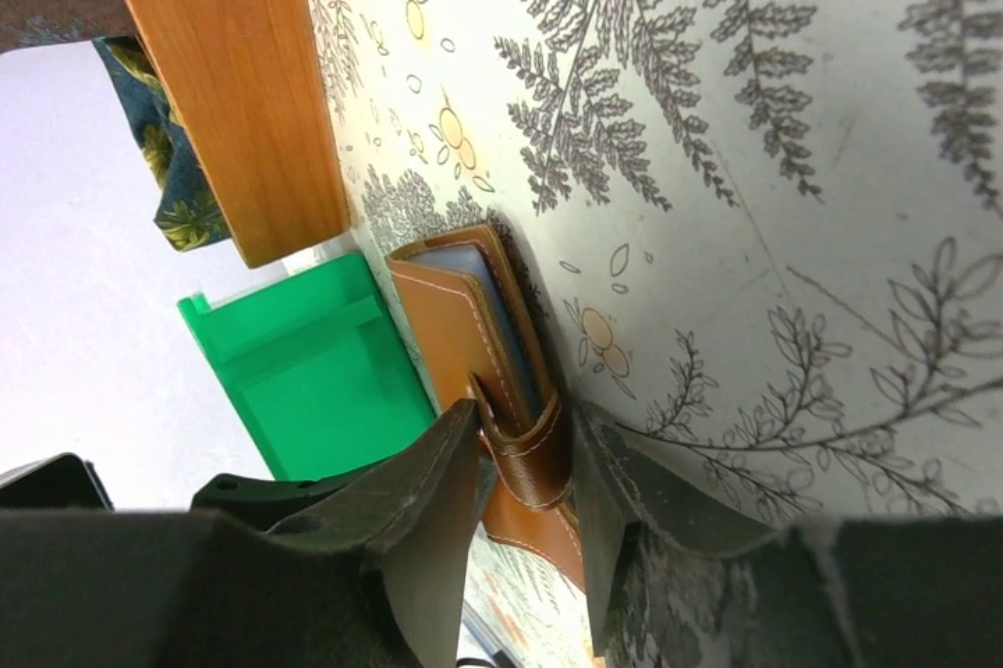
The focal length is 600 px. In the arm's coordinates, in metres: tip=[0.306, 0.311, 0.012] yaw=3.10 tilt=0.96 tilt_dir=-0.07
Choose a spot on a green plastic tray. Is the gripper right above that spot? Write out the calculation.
Green plastic tray: pixel (300, 341)
Where the gripper would land: (526, 414)
Offset right in the picture ≈ -0.130 m
Offset up in the picture ≈ -0.072 m (measured in the arm's xy plane; from this camera angle, the point appears above the landing spot)
Picture right, in the arm's axes = (cos(yaw), sin(yaw)) = (cos(3.10), sin(3.10)) = (-0.999, 0.042)
Picture up, in the arm's axes = (-sin(yaw), cos(yaw)) = (-0.042, -0.999)
Move = offset right × picture right + offset up × picture up = -0.130 × (-0.999, 0.042) + (-0.072) × (-0.042, -0.999) = (0.133, 0.066) m
Goal = tip + move = (0.306, 0.311) + (0.133, 0.066) = (0.439, 0.377) m
Distance to move = √(0.133² + 0.066²) = 0.148 m
Lined up (within 0.02 m)? 0.148 ≥ 0.02, so no
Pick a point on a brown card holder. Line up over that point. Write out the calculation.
Brown card holder: pixel (460, 291)
Where the gripper would land: (526, 414)
Offset right in the picture ≈ -0.024 m
Offset up in the picture ≈ 0.025 m
Picture right, in the arm's axes = (cos(yaw), sin(yaw)) = (cos(3.10), sin(3.10)) = (-0.999, 0.042)
Picture up, in the arm's axes = (-sin(yaw), cos(yaw)) = (-0.042, -0.999)
Move = offset right × picture right + offset up × picture up = -0.024 × (-0.999, 0.042) + 0.025 × (-0.042, -0.999) = (0.023, -0.026) m
Goal = tip + move = (0.306, 0.311) + (0.023, -0.026) = (0.329, 0.285) m
Distance to move = √(0.023² + (-0.026)²) = 0.035 m
Already lined up (within 0.02 m)? 0.035 ≥ 0.02, so no
